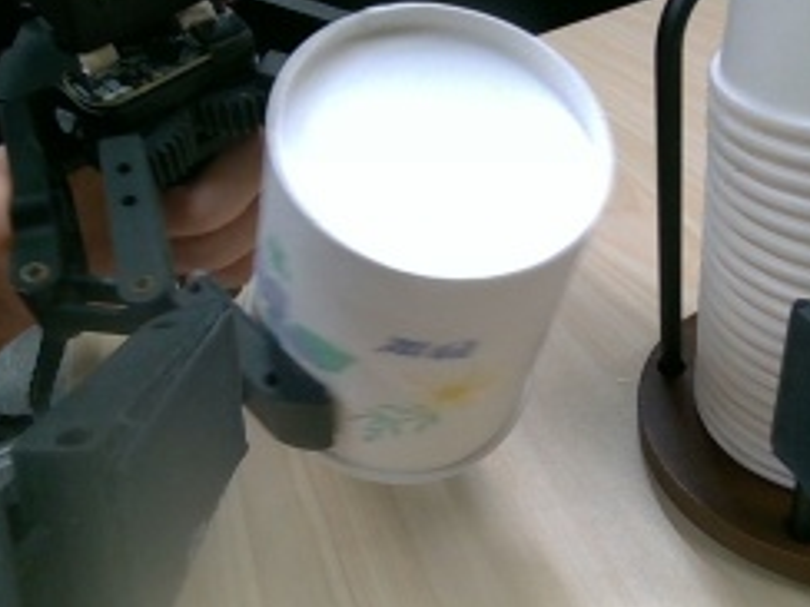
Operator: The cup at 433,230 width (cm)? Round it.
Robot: Roughly 5 centimetres.
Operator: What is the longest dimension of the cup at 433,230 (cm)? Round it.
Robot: Roughly 9 centimetres.
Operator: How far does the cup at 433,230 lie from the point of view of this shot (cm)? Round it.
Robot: Roughly 11 centimetres.
